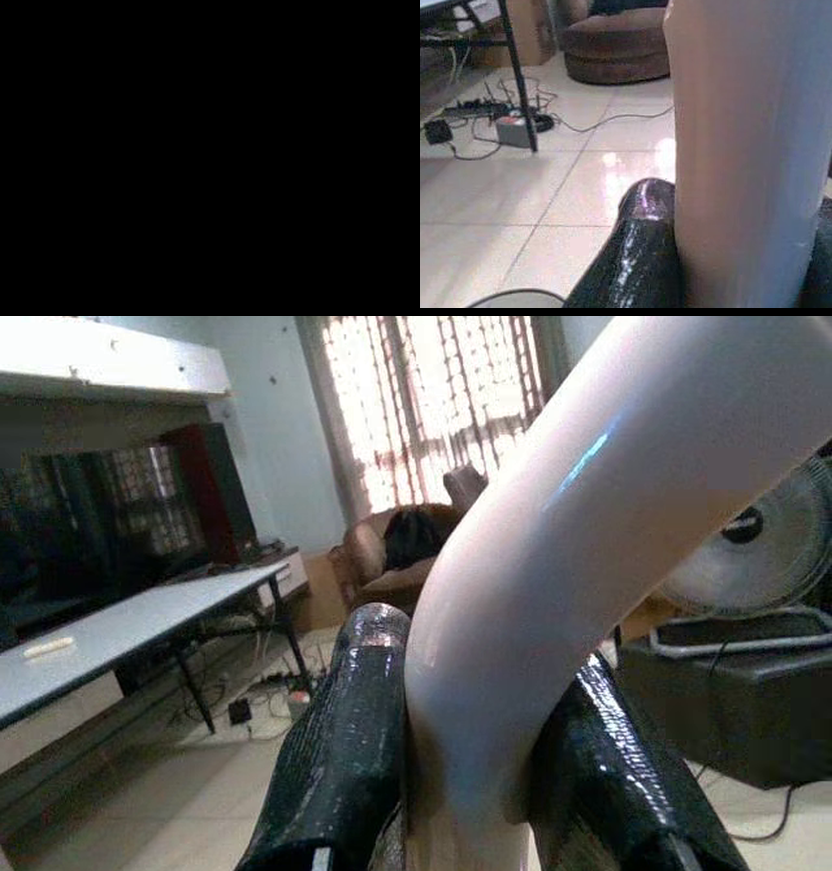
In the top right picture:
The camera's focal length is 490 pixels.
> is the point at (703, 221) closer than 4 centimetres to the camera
No
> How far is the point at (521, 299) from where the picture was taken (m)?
0.840 metres
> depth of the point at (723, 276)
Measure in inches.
2.5 inches
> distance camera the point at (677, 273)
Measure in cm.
6.9 centimetres
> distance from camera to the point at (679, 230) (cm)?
6.8 centimetres
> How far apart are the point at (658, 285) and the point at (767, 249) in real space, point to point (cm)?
1.5 centimetres
